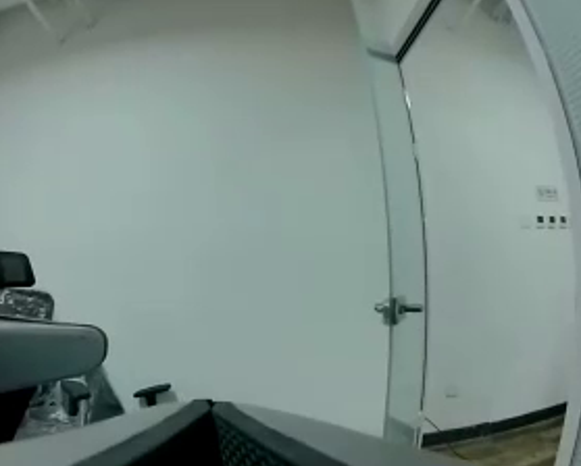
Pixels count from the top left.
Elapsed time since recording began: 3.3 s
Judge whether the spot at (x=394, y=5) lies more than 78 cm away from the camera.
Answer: Yes
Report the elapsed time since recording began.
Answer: The elapsed time since recording began is 3.3 s.
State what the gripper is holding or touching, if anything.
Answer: No gripper can be clearly made out, and nothing is visibly being held.
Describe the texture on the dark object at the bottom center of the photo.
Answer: A fine mesh-like or dimpled texture
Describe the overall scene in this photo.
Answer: The view shows an indoor room, probably an office, with a large plain white wall and a glass door with a metal handle on the right. Chair parts with dark armrests, some apparently wrapped in clear plastic, are at the lower left. A pale surface and a dark, angular object are at the bottom edge, and a strip of wood-look floor shows at the lower right.
